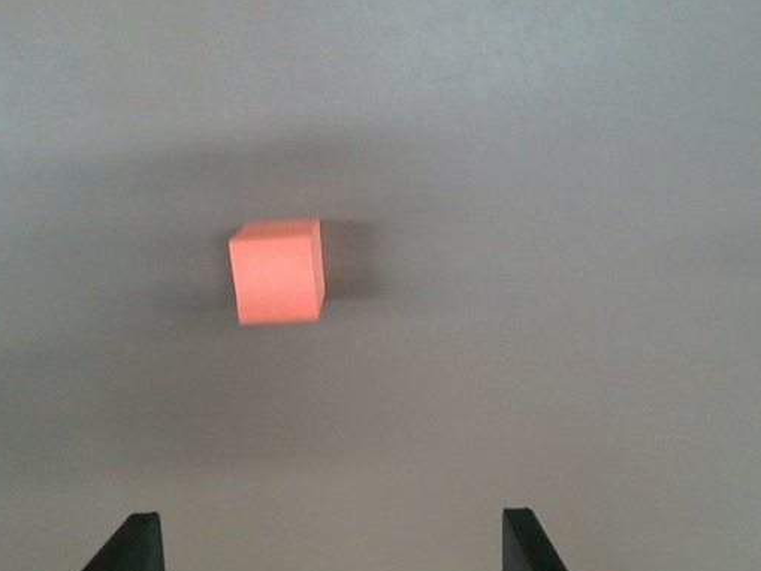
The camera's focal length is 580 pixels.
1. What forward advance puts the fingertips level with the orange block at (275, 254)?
0.259 meters ahead.
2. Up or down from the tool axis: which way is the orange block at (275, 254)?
You'd move up.
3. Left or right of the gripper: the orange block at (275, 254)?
Left, no doubt.
